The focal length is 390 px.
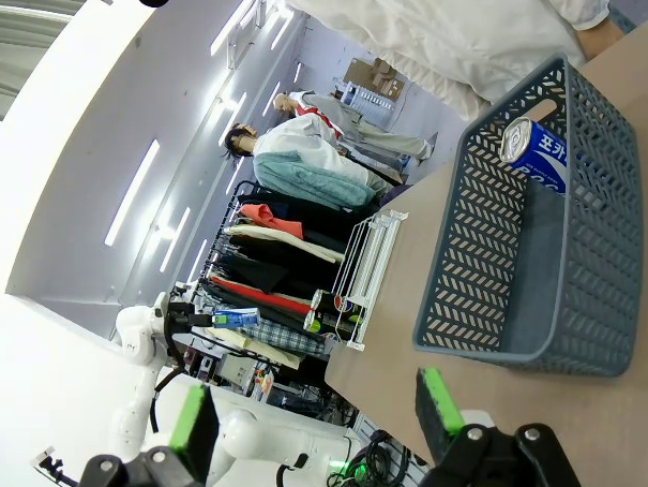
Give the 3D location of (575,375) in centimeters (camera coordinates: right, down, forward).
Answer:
(29.2, 15.1, 36.9)

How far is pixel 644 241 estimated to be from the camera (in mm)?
323

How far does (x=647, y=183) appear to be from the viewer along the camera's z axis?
34.0 centimetres

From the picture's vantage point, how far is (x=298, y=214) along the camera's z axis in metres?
2.048

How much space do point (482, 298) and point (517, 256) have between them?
96 millimetres

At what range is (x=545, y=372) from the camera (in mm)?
430

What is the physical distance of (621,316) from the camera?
28.7 centimetres

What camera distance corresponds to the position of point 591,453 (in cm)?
28.6

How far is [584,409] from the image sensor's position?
331 millimetres

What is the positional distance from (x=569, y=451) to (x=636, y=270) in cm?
20.3

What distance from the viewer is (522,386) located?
47.5 cm

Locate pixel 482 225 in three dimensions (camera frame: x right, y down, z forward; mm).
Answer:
(218, -25, 508)

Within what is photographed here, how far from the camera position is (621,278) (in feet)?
0.971

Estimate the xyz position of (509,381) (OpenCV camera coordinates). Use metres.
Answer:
(0.277, 0.203, 0.513)
